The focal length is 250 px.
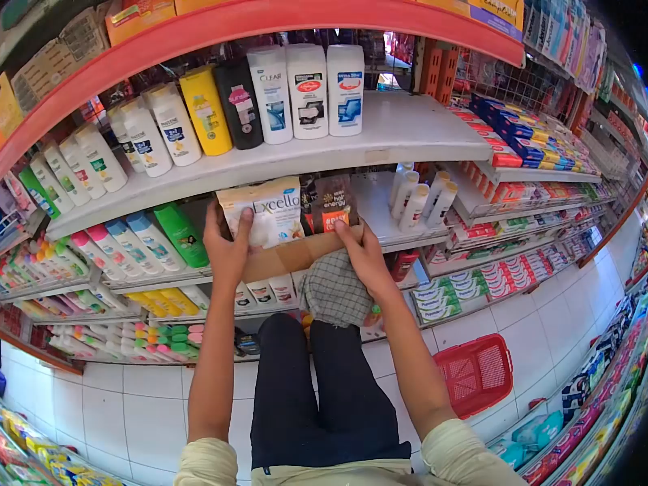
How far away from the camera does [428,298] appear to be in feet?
3.205

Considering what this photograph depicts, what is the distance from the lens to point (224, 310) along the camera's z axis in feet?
1.067

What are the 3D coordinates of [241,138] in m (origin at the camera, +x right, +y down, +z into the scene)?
(-0.112, -0.148, 0.313)

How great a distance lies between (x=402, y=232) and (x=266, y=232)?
1.045 ft

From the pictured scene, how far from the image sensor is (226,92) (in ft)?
0.824

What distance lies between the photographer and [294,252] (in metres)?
0.382

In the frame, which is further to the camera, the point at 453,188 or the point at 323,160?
the point at 453,188

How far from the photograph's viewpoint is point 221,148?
312 millimetres

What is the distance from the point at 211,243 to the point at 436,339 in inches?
42.37

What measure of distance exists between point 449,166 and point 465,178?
0.206ft

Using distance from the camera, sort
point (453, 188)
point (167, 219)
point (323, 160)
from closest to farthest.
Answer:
1. point (323, 160)
2. point (167, 219)
3. point (453, 188)

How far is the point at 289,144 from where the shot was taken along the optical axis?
330 mm

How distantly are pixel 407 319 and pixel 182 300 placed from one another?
0.577 metres

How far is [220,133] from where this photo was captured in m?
0.294

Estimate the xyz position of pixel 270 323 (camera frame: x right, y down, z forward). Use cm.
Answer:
(-12.6, 19.4, 56.4)

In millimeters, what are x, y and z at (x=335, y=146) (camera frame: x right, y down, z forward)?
(18, -135, 331)

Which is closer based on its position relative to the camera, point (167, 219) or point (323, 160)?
point (323, 160)

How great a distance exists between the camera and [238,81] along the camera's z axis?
245mm

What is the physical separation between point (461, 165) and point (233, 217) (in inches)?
24.68

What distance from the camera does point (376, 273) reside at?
364 millimetres

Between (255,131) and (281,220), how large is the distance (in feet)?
0.448

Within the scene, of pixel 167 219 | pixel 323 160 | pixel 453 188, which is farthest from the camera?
pixel 453 188
